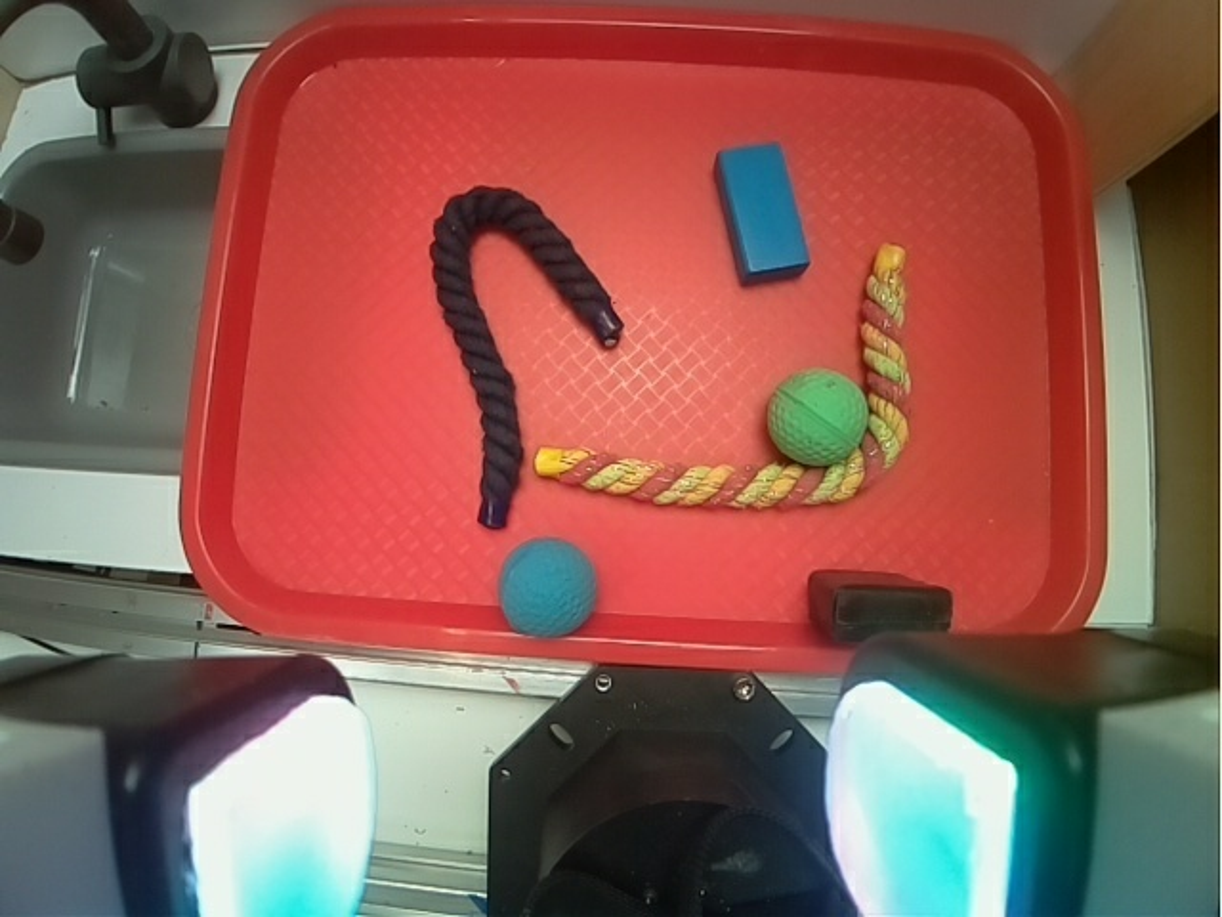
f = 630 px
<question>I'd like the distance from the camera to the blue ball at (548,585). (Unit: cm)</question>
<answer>25.5 cm.</answer>
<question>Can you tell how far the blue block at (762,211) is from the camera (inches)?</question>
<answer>11.2 in.</answer>
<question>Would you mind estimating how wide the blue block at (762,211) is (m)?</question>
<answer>0.032 m.</answer>
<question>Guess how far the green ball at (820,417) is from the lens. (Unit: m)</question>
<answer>0.252 m.</answer>
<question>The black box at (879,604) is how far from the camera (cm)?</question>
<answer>24.0 cm.</answer>
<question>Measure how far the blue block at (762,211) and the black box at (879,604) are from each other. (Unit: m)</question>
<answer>0.179 m.</answer>
